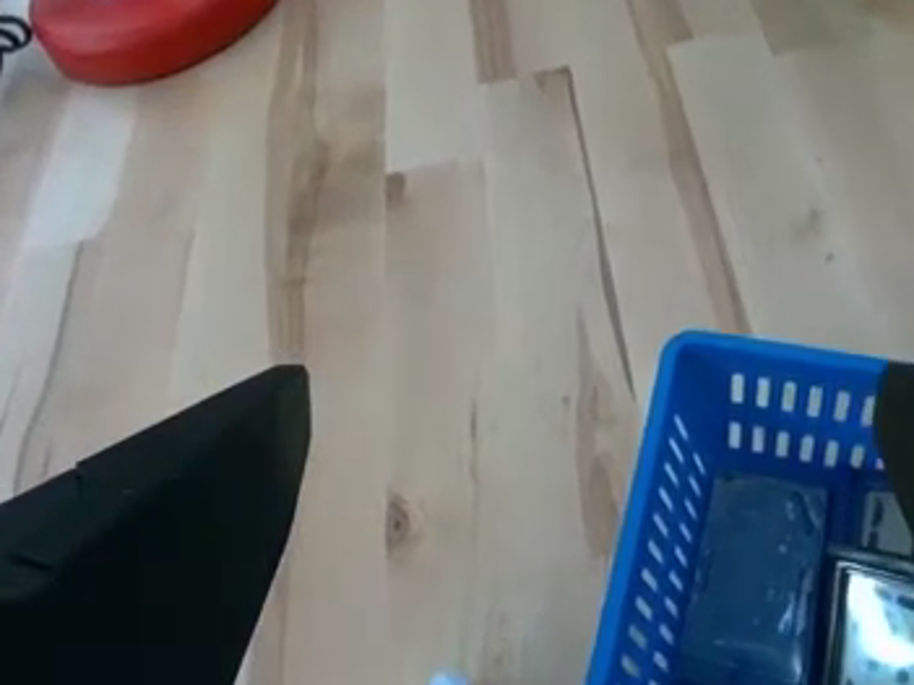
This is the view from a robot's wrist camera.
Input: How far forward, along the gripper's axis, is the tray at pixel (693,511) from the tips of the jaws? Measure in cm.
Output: 10.9
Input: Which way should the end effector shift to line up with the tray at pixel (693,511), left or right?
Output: right
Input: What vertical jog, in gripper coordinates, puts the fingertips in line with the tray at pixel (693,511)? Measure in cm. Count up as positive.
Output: -10.2
